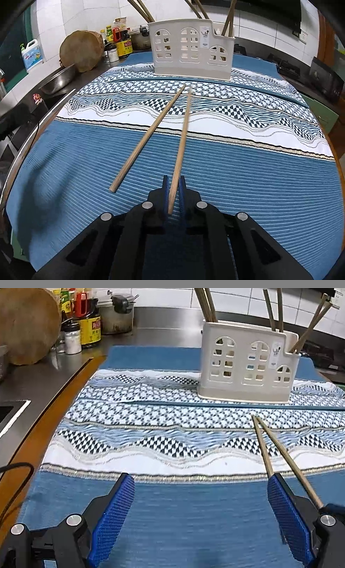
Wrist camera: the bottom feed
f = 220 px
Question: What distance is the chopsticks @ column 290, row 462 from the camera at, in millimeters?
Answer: 271 mm

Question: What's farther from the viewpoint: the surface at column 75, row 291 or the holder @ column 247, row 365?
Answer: the surface at column 75, row 291

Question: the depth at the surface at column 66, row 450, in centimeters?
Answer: 28 cm

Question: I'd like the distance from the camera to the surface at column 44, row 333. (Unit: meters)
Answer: 0.57 m

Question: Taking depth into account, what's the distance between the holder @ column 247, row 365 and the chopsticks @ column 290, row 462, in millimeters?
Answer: 187 mm

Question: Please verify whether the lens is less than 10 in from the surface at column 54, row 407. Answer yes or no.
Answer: no

